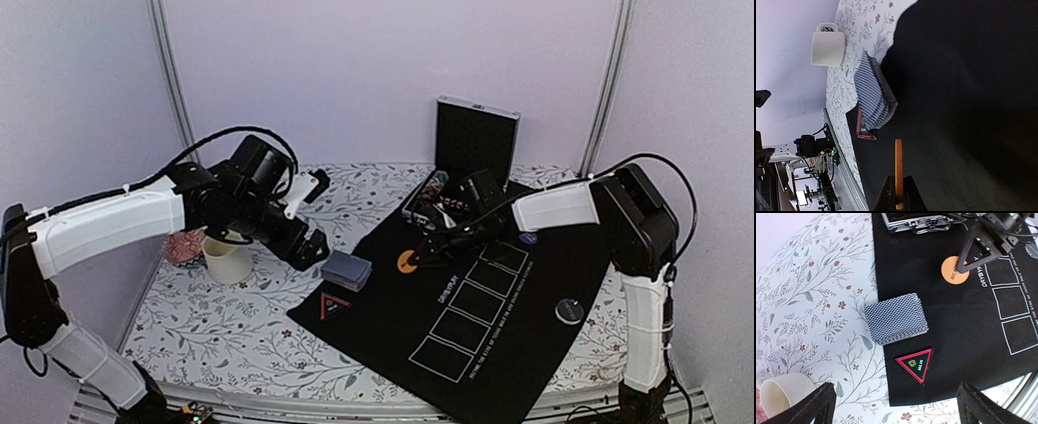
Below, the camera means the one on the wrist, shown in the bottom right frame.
Say how far the tool tip is from the triangular all-in marker located at (x=915, y=364).
16.4 cm
